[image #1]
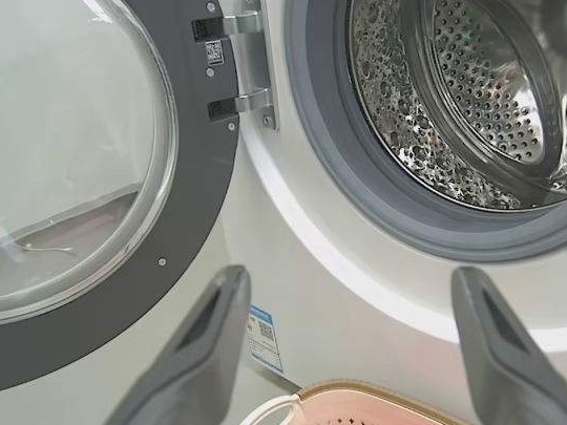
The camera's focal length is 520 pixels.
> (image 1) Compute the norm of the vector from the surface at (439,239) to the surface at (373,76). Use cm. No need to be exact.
29 centimetres
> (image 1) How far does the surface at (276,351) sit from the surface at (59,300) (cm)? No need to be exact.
36 centimetres
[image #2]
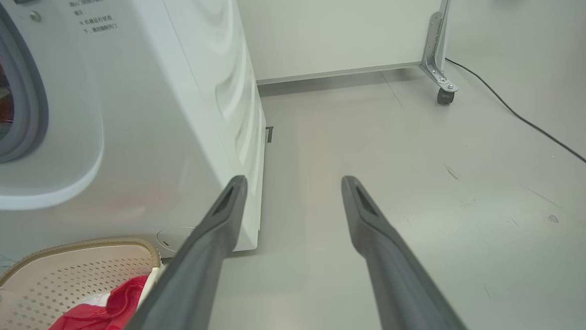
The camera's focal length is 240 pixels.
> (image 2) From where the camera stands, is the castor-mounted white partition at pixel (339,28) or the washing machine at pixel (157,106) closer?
the washing machine
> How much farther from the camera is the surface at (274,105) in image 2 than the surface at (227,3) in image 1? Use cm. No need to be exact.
36 centimetres
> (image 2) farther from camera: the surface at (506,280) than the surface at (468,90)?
nope
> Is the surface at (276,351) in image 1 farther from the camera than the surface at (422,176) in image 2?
yep
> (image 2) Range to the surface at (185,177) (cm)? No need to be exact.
29 centimetres
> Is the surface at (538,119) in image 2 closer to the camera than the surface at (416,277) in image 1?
nope
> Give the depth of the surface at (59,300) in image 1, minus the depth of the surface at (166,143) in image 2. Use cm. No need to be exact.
9 centimetres
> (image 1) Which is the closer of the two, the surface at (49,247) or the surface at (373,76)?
the surface at (49,247)
